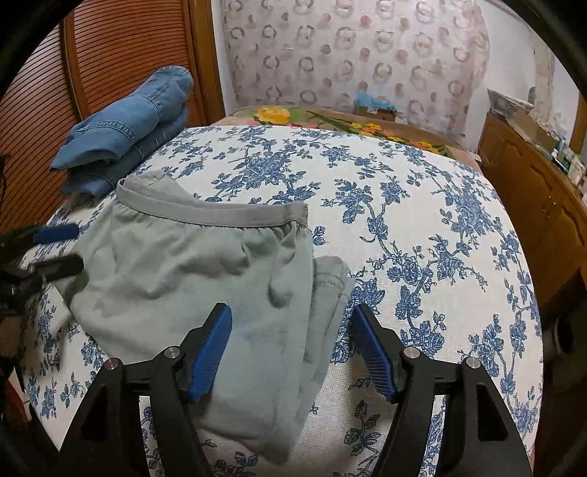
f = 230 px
Of the floral bed cover at [422, 228] and the spot at pixel [359, 273], which has the smaller depth? Reply in plain English. For the floral bed cover at [422, 228] versus the spot at pixel [359, 273], closer to the camera is the spot at pixel [359, 273].
Depth comparison between the grey-green pants at [191, 279] and the darker grey waistband at [220, 215]: which is farther? Reply in plain English. When the grey-green pants at [191, 279] and the darker grey waistband at [220, 215] are compared by camera distance, the farther is the darker grey waistband.
Say the depth of the spot at pixel [433, 418]. [centimeters] Reply in plain English. The range from the camera to the spot at pixel [433, 418] is 8.2 centimetres.
I'm trying to tell which is farther from the camera, the spot at pixel [458, 98] or the spot at pixel [291, 435]. Reply in plain English. Between the spot at pixel [458, 98] and the spot at pixel [291, 435], the more distant from the lens is the spot at pixel [458, 98].
how far past the spot at pixel [447, 210] is the spot at pixel [266, 54], depth-wise
[centimeters] Reply in plain English. The spot at pixel [266, 54] is more remote from the camera than the spot at pixel [447, 210] by 117.4 centimetres.
Looking at this photo, what's the depth of the spot at pixel [409, 76]? [centimeters] Reply in plain English. By my estimate, the spot at pixel [409, 76] is 117.3 centimetres from the camera.
Can you estimate how far the darker grey waistband at [220, 215] is from the floral bed cover at [422, 228]? [centimeters] Reply in plain English. Going straight from the floral bed cover at [422, 228] to the darker grey waistband at [220, 215] covers 16.2 centimetres.
what's the real distance the spot at pixel [266, 54] to the grey-green pants at [191, 279]
[centimeters] Reply in plain English. As the crow flies, the spot at pixel [266, 54] to the grey-green pants at [191, 279] is 202.7 centimetres.
